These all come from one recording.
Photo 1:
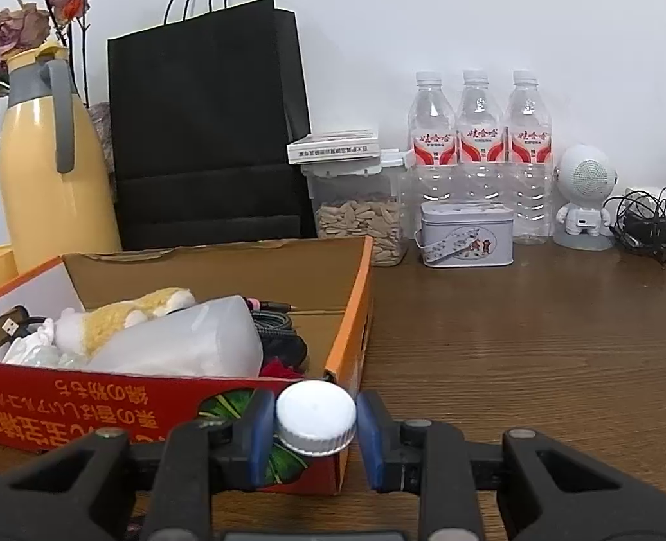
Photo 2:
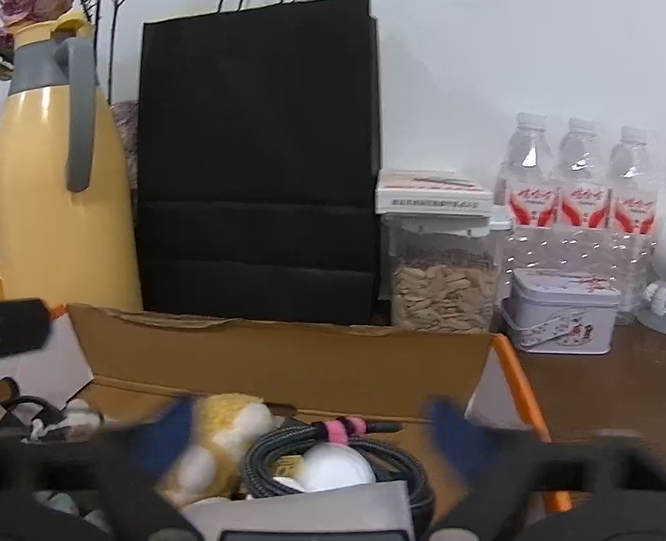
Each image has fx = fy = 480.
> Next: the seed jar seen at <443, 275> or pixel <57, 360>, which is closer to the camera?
Pixel <57, 360>
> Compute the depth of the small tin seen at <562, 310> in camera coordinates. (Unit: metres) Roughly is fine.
Around 0.41 m
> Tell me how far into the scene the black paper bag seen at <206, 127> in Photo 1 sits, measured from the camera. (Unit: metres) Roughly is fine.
Around 0.55 m
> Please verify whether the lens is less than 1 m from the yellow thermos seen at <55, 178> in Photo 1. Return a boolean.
True
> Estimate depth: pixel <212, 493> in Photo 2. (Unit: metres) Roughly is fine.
Around 0.19 m
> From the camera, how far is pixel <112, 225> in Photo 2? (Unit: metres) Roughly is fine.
Around 0.39 m
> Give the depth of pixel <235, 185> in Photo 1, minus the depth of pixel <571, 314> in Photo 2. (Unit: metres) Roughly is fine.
0.16 m
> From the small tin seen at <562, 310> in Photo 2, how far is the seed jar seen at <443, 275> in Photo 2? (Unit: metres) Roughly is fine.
Around 0.12 m
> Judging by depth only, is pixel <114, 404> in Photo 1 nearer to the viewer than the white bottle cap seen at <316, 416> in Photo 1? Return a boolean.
False
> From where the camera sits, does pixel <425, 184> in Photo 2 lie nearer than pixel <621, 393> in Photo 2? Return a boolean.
False
